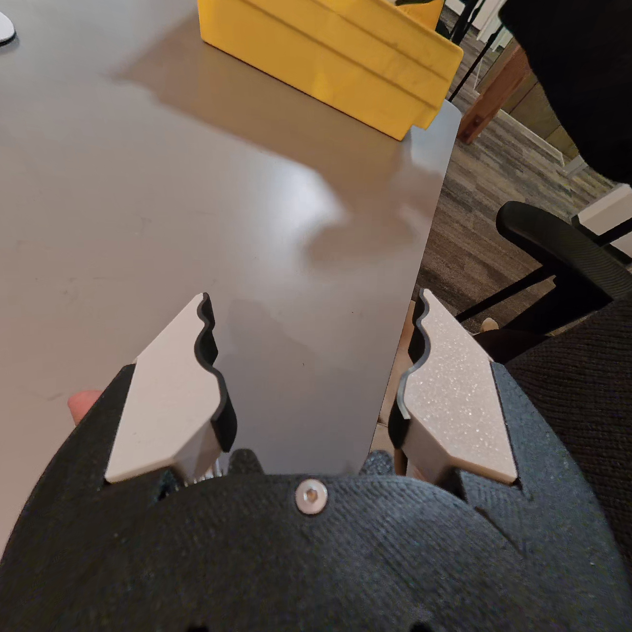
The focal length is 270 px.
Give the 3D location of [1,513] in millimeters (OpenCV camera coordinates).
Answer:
(-123, 77, 104)

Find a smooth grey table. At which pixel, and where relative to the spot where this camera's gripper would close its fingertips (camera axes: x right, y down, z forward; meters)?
(171,205), offset (-0.105, -0.066, 0.041)

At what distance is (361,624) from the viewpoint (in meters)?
0.04

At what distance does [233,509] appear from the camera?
0.158 ft

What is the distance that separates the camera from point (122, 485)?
0.06 metres

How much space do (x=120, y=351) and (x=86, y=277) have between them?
0.163ft

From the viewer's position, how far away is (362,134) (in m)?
0.34

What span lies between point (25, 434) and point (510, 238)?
44.4cm

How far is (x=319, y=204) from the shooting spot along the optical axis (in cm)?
24.9

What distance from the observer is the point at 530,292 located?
64.87 inches

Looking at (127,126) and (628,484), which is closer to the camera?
(628,484)

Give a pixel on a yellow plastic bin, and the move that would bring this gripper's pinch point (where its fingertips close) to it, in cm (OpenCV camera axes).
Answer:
(342, 58), offset (2.7, -25.5, 12.5)

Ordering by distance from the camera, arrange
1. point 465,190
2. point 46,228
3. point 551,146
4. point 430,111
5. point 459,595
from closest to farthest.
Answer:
point 459,595, point 46,228, point 430,111, point 465,190, point 551,146

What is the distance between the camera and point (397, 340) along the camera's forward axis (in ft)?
0.69

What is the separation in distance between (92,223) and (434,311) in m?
0.21

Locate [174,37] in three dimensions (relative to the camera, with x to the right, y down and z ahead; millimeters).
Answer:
(-153, -301, 287)

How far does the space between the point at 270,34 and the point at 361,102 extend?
0.12m

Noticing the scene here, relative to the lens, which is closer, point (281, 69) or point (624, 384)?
point (624, 384)

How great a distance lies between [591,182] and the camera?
317.9 centimetres
